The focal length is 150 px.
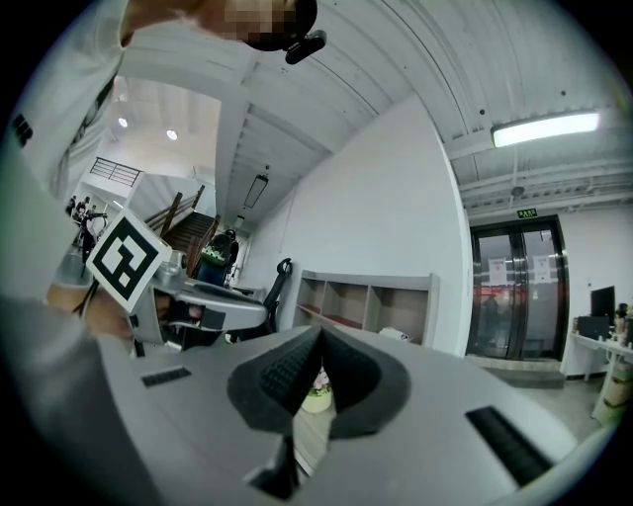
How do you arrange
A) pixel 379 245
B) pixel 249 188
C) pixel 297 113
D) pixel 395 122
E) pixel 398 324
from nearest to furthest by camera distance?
pixel 398 324 < pixel 379 245 < pixel 395 122 < pixel 297 113 < pixel 249 188

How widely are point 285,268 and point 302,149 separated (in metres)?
1.58

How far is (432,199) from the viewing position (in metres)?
0.59

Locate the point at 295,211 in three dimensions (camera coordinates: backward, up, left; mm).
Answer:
(-2020, 548, 355)

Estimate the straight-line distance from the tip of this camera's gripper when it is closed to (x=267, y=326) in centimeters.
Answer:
132.0

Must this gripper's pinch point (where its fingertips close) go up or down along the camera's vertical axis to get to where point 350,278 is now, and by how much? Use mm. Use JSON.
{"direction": "down", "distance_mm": 94}

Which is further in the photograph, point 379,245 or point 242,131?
point 242,131

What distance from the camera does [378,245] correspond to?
2.591 feet

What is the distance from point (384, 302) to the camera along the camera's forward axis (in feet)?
2.17

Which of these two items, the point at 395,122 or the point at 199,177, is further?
the point at 199,177

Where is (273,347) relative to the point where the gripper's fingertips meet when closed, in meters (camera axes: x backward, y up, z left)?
(0.036, 0.001, 0.018)

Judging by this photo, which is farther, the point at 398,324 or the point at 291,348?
the point at 398,324

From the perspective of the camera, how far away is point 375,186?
930mm

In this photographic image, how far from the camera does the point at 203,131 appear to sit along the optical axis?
7.587 ft

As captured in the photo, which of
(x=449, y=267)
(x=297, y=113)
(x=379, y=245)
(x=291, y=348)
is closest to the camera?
(x=291, y=348)

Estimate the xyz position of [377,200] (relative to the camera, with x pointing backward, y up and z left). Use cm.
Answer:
(-88.4, 32.4, -35.7)

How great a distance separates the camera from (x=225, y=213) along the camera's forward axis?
4053mm

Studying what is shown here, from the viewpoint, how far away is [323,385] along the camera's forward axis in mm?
452

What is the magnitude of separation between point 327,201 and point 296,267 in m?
0.73

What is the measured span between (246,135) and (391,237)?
2.20 meters

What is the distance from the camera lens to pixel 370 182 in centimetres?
97.6

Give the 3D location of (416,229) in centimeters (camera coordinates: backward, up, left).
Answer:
(-62.9, 10.2, -45.1)

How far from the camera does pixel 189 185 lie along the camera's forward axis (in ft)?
13.05

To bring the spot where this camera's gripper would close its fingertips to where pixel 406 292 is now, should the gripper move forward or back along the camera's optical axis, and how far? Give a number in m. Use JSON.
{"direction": "forward", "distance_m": 0.485}

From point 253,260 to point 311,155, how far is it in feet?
8.72

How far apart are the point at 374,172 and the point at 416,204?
0.47 m

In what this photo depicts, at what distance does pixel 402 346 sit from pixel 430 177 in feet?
2.85
